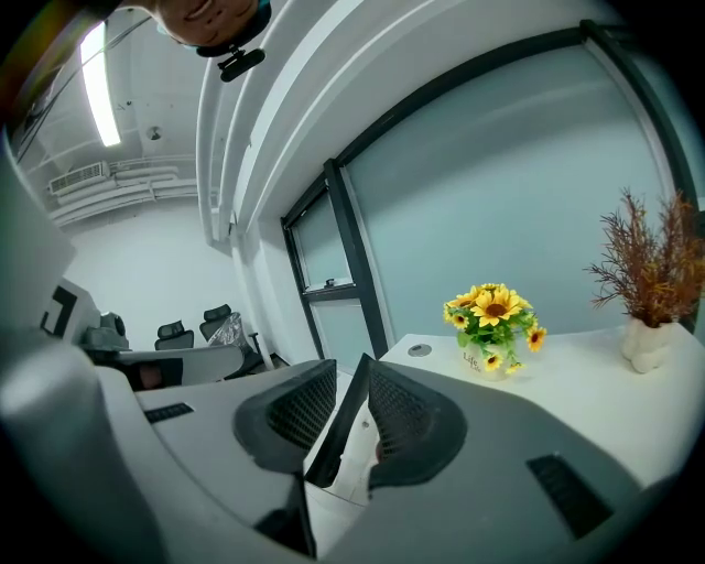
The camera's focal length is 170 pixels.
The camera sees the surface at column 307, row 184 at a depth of 1.18 m.
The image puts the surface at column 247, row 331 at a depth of 2.14 m.
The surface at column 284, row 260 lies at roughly 1.66 m from the camera.
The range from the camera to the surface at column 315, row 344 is 1.77 m.
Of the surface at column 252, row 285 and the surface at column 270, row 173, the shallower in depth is the surface at column 270, row 173.
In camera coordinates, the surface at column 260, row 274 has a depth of 1.84 m.
